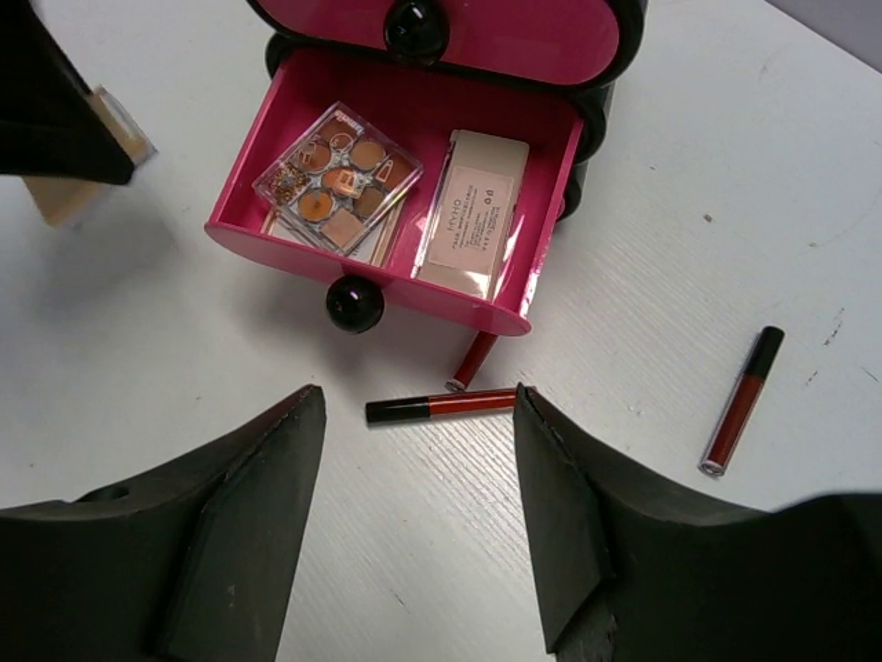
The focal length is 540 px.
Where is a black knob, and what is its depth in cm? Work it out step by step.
Pixel: (353, 302)
Edge pixels: (334, 283), (376, 325)
Size in pixels = sqrt((376 - 334)^2 + (325 - 283)^2) = 59 px
True size ≈ 3.0 cm
Distance = focal length * true size / size in pixels = 540 * 3.0 / 59 = 27.5 cm
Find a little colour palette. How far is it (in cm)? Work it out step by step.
Pixel: (338, 179)
Edge pixels: (293, 228), (380, 133)
Size in pixels = sqrt((380 - 293)^2 + (228 - 133)^2) = 129 px
True size ≈ 7.3 cm
Distance = focal length * true size / size in pixels = 540 * 7.3 / 129 = 30.6 cm
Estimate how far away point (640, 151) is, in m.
0.406
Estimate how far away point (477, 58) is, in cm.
26.2
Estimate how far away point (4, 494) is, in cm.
31.4
